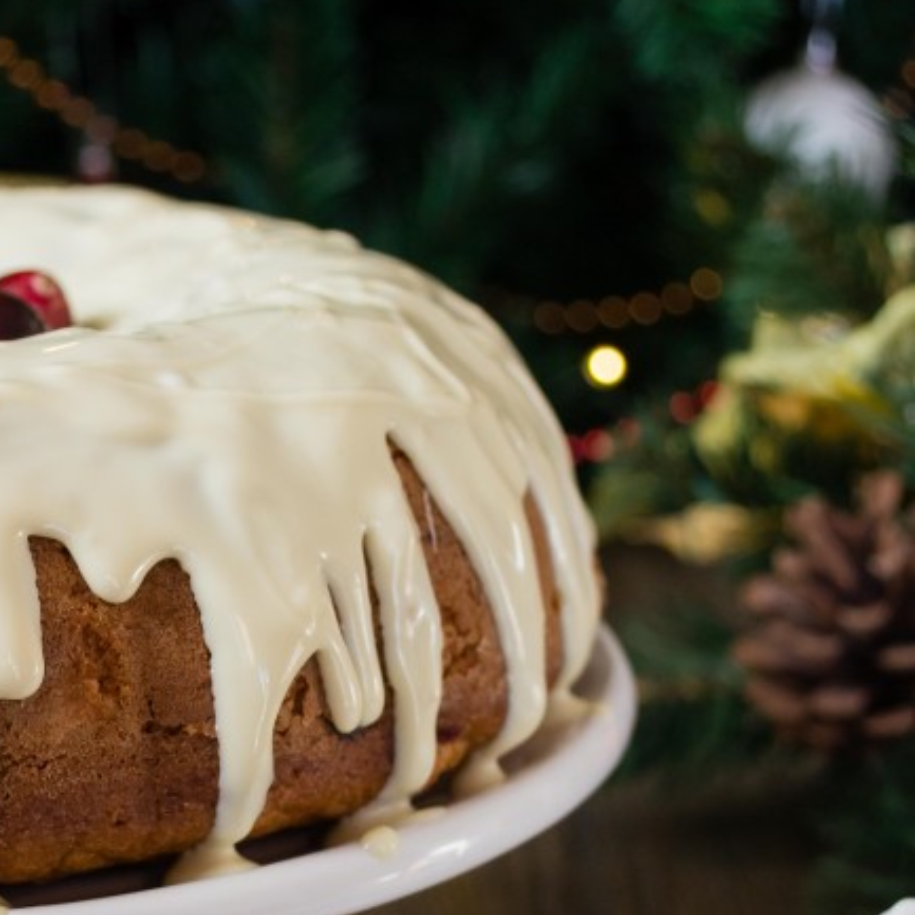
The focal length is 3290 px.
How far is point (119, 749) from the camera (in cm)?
80.4
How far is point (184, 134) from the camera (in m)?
1.351
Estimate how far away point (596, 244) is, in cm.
143.1
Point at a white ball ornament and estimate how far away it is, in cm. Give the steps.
Location: (823, 125)
Endpoints: (755, 89), (894, 161)
Size in pixels = sqrt((894 - 755)^2 + (161 - 89)^2) = 157 px
Actual size ≈ 5.5 cm
Distance = focal length * actual size / size in pixels = 3290 * 5.5 / 157 = 115.3 cm
